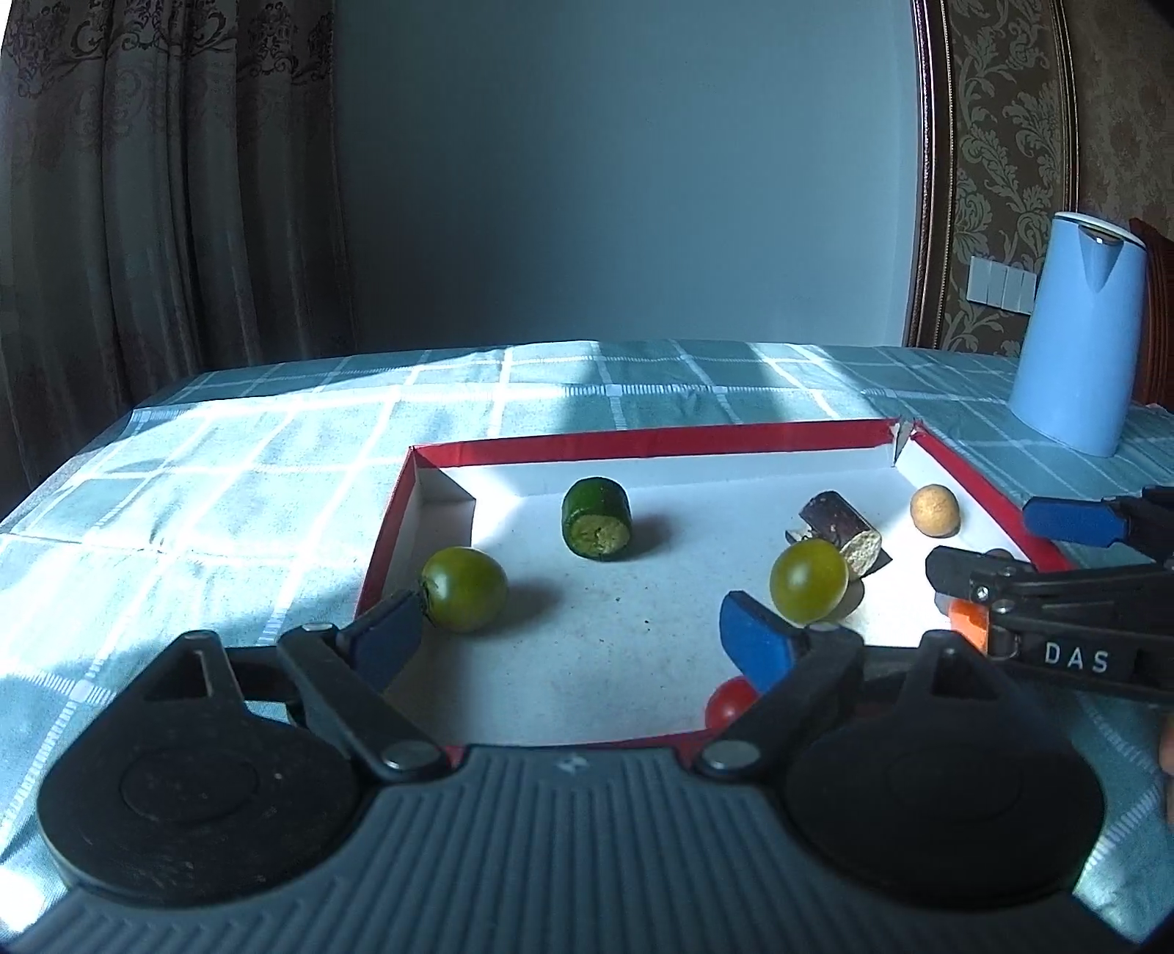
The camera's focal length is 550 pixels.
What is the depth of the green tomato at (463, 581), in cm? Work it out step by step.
Actual size: about 3.4 cm
Edge pixels: (456, 547), (475, 631)
Size in the image = sqrt((475 - 456)^2 + (631 - 547)^2) = 86 px
Depth = focal length * actual size / size in the image = 550 * 3.4 / 86 = 21.7 cm
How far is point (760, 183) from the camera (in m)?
0.927
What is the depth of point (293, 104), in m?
0.879
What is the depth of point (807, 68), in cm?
78.7
